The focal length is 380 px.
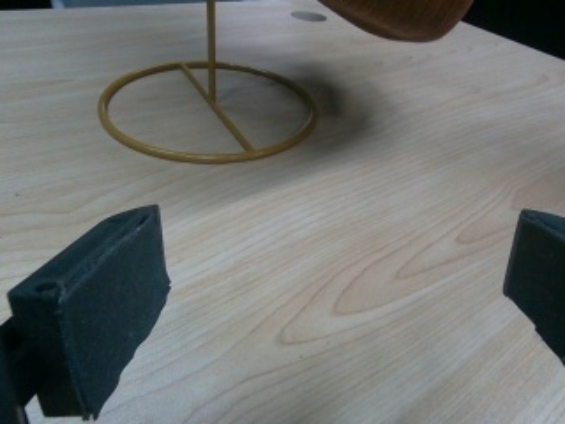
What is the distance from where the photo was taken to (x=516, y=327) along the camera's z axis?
16.7 cm

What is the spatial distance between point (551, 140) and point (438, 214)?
0.570 ft

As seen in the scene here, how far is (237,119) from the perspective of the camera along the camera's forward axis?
28.8 cm

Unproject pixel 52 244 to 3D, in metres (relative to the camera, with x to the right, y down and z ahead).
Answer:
(-0.107, 0.015, 0.183)

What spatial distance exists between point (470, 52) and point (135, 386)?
1.716 feet

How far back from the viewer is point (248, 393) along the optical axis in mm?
138

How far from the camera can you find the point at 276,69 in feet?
1.215

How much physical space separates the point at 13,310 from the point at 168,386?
0.090 metres

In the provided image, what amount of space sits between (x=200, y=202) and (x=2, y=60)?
251 millimetres

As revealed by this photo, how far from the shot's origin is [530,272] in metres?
0.082

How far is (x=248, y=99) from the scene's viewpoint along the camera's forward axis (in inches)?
12.33

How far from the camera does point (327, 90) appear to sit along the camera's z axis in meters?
0.344

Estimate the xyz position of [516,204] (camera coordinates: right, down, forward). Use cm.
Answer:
(15.1, -0.5, 23.9)

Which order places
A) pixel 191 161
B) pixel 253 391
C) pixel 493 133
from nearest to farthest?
pixel 253 391 → pixel 191 161 → pixel 493 133

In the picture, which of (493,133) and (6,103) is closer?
(6,103)

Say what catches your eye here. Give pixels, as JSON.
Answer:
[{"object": "thin gold wire stand", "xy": [209, 110]}]

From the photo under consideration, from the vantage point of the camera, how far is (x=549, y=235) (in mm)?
76

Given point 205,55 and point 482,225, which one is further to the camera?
point 205,55
